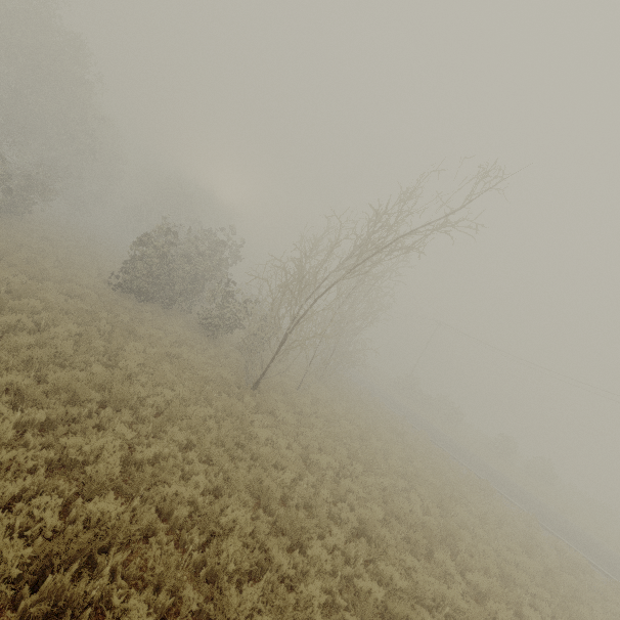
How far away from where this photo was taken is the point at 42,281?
48.5 feet

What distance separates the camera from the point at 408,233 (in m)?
12.6

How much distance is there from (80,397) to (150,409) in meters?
1.73

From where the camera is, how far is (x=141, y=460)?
6845mm

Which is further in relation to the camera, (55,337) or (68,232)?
(68,232)

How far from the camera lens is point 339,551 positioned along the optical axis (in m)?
7.09

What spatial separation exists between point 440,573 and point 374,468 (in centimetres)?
497

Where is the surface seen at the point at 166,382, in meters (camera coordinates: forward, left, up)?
(10.59, 4.68, -2.34)

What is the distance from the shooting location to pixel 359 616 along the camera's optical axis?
20.0ft

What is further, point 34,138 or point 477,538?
point 34,138

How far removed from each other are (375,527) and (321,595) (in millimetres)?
3856

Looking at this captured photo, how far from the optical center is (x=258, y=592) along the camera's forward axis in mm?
5082

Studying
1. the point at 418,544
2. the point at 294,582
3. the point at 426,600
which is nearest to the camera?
the point at 294,582

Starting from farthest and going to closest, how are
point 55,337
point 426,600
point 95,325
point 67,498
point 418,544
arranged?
point 95,325, point 55,337, point 418,544, point 426,600, point 67,498

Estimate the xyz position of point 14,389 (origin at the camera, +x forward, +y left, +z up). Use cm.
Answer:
(665, 606, -163)

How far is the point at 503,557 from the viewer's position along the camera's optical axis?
11473mm

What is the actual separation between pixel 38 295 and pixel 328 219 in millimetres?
17591

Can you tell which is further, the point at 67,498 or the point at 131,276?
the point at 131,276

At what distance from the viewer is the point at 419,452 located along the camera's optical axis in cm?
1986

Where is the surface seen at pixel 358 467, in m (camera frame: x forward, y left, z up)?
(11.71, -1.71, -5.58)

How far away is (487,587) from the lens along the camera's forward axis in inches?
339
